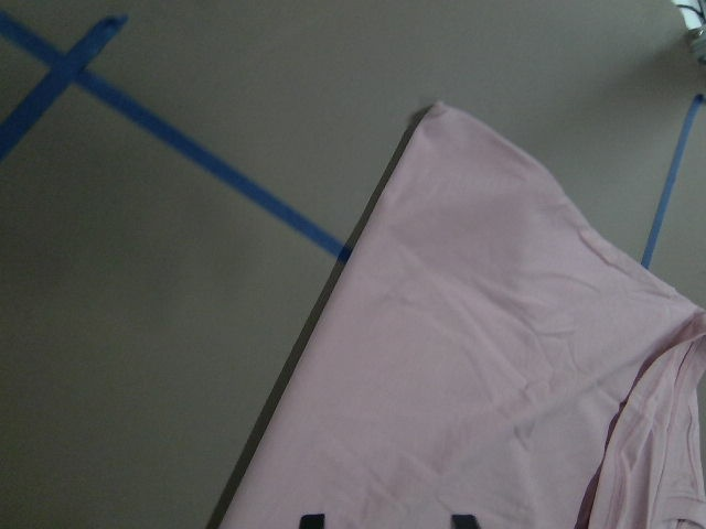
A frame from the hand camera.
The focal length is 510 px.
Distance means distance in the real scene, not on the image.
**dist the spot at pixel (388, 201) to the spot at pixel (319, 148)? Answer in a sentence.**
The direct distance between the spot at pixel (388, 201) and the spot at pixel (319, 148) works out to 53 mm.

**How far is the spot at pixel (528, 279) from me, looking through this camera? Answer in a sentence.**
In camera coordinates, the spot at pixel (528, 279) has a depth of 358 mm.

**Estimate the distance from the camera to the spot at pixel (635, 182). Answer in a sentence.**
The z-distance from the camera to the spot at pixel (635, 182) is 424 mm.

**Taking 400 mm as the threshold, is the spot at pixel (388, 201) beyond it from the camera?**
no

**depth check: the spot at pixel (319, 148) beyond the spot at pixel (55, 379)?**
yes

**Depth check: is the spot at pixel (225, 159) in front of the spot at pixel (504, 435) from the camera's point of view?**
yes

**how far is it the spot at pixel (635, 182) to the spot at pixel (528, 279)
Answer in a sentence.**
The vector from the spot at pixel (635, 182) to the spot at pixel (528, 279) has a length of 152 mm.

